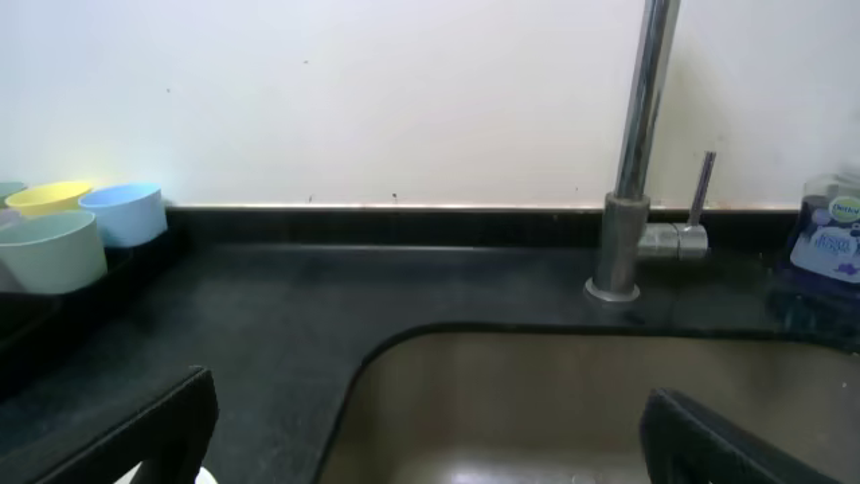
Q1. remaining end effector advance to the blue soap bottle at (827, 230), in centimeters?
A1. Around 25.2 centimeters forward.

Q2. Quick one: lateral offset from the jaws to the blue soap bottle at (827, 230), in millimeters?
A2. Roughly 305 millimeters to the right for the blue soap bottle at (827, 230).

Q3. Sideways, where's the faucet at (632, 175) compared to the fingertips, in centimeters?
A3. 13.6 centimeters to the right, approximately.

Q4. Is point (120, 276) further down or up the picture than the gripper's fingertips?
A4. In the picture, point (120, 276) appears further up.

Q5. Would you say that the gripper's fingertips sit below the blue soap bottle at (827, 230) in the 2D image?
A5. Yes.

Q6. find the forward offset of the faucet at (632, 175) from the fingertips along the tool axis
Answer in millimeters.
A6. Still 245 millimeters.

